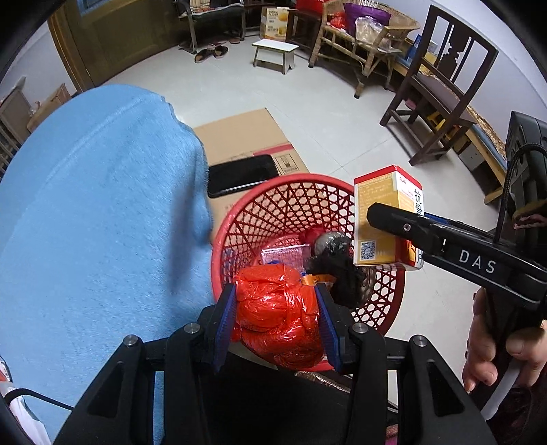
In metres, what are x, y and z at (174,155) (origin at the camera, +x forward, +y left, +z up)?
(0.215, 0.116, 0.093)

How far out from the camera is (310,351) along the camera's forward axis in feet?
0.348

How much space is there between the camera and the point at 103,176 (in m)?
0.194

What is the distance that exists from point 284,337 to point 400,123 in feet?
4.468

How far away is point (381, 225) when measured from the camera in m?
0.135

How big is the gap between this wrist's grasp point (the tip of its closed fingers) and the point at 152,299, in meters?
0.112

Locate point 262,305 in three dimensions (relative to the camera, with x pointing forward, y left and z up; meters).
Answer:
(0.102, 0.006, -0.036)

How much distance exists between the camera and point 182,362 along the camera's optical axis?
0.180ft

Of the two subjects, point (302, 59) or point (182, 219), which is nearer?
point (182, 219)

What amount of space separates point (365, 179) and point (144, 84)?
2005 mm

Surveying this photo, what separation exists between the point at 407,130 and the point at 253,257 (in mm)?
1210

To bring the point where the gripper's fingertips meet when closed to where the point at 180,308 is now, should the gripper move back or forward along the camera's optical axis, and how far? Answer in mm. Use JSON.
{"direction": "forward", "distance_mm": 39}

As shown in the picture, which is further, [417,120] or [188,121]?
[417,120]

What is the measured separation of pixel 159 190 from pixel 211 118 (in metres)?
1.086

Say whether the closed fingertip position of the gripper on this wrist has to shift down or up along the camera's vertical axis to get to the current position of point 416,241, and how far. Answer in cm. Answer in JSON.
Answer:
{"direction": "up", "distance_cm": 3.1}

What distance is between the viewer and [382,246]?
5.55 inches

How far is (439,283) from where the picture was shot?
2.628 ft

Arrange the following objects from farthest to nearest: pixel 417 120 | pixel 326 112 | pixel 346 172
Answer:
pixel 417 120 > pixel 326 112 > pixel 346 172

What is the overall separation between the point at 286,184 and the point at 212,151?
0.816 ft

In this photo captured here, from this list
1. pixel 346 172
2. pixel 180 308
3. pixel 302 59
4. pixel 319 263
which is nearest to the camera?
pixel 180 308

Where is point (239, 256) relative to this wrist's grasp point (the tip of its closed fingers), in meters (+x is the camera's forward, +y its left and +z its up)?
(0.158, 0.046, 0.005)

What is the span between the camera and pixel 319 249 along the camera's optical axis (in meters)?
0.301

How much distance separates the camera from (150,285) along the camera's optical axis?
16.0 cm

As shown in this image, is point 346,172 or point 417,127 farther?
point 417,127

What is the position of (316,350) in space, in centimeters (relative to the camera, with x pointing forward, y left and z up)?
(10.6, -2.5, -6.6)

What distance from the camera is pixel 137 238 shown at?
17.2 cm

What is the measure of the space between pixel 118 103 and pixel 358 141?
1140 millimetres
